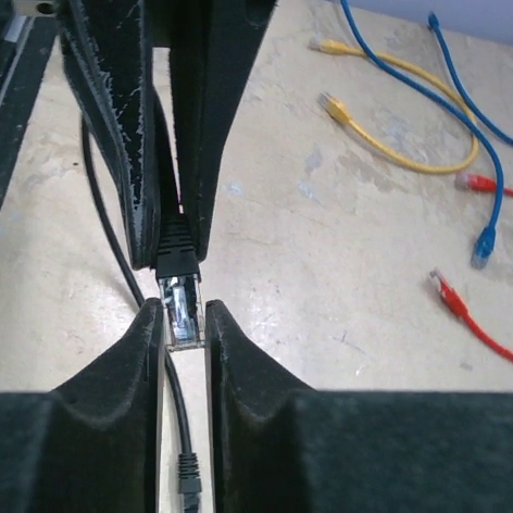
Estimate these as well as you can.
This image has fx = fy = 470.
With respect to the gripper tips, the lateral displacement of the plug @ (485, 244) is 266 mm to the right.
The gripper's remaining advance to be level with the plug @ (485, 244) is 215 mm.
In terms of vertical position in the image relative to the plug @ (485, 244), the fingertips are further down.
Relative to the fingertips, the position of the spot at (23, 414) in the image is lower.
